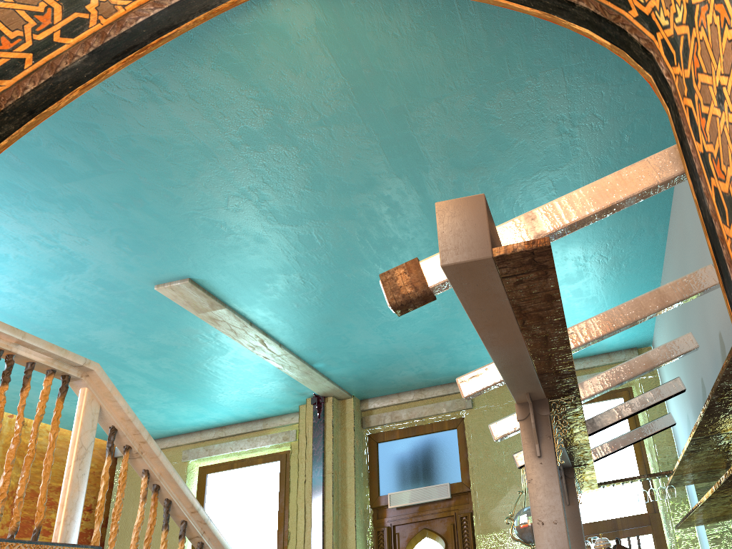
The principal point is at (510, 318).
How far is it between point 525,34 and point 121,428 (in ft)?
12.1

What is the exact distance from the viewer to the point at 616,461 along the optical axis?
8532 mm

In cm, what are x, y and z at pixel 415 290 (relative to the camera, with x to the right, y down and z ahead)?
(-39, -11, 241)

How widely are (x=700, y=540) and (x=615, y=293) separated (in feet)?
11.1

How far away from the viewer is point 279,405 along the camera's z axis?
9054 mm

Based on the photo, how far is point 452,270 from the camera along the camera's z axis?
2029 millimetres

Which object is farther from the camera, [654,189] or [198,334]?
[198,334]

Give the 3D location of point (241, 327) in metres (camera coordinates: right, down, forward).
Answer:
(-2.93, 0.10, 6.56)

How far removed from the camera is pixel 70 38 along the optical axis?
2.91 m

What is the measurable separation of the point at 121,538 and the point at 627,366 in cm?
858

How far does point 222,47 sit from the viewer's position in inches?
139

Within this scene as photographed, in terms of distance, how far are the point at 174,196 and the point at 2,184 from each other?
1064mm

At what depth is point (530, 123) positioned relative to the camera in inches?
175

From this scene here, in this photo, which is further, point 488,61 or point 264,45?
point 488,61

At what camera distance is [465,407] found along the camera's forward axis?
29.6ft

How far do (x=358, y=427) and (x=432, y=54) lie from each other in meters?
6.47

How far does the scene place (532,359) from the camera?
289cm

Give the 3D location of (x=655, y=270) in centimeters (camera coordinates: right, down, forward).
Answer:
(159, -53, 682)

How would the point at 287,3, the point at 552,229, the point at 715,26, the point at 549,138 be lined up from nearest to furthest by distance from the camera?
the point at 715,26 → the point at 552,229 → the point at 287,3 → the point at 549,138

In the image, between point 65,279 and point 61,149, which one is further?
point 65,279

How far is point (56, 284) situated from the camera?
17.8 ft

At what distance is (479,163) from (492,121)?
451mm

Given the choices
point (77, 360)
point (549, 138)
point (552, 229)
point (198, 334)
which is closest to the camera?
point (552, 229)
